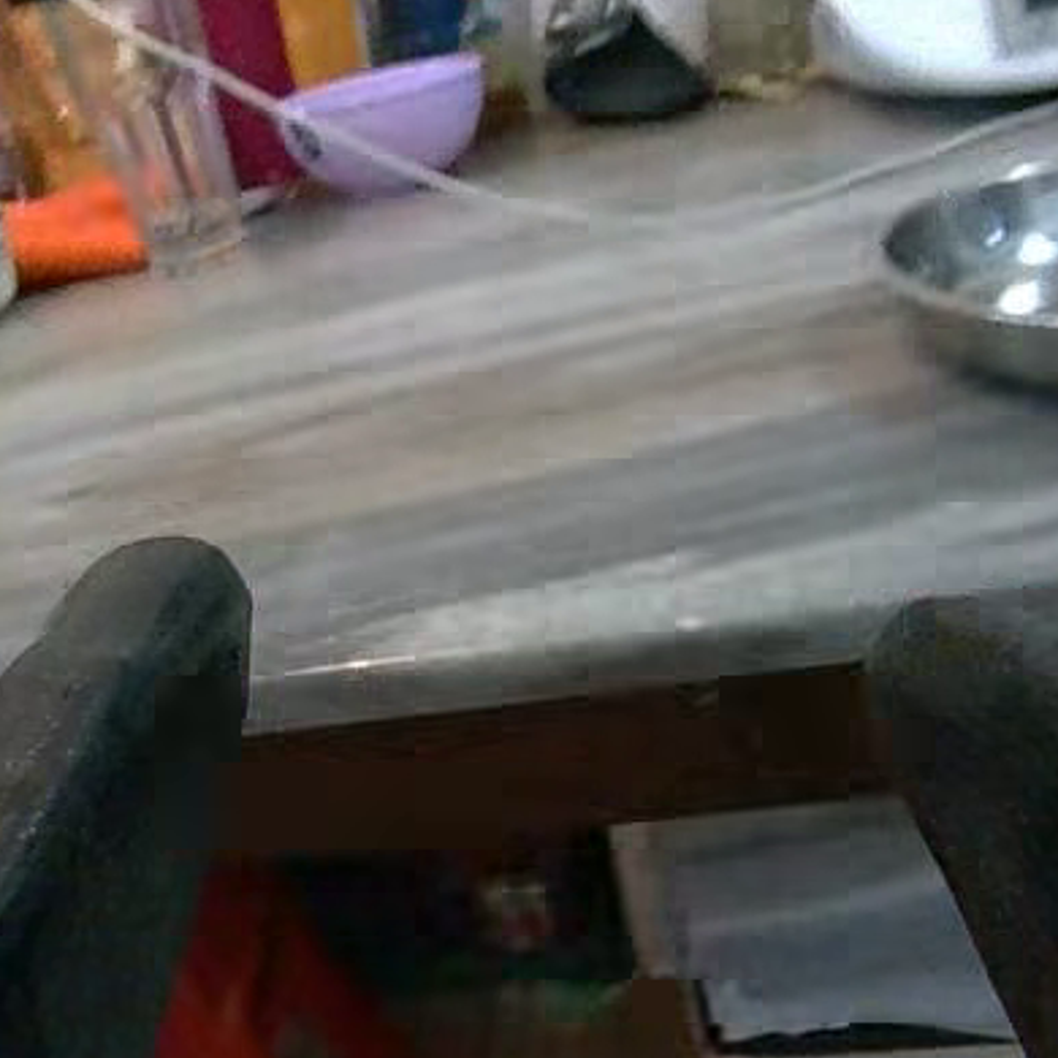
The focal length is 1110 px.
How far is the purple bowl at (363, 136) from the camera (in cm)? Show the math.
Actual size ≈ 12.4 cm
Endpoints: (294, 154), (481, 107)
Apparent size = √((481 − 294)² + (154 − 107)²) = 193 px
Distance = focal length × actual size / apparent size = 1110 × 12.4 / 193 = 71.3 cm
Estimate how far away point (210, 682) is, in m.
0.09
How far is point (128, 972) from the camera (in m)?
0.07
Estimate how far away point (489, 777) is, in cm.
28.0
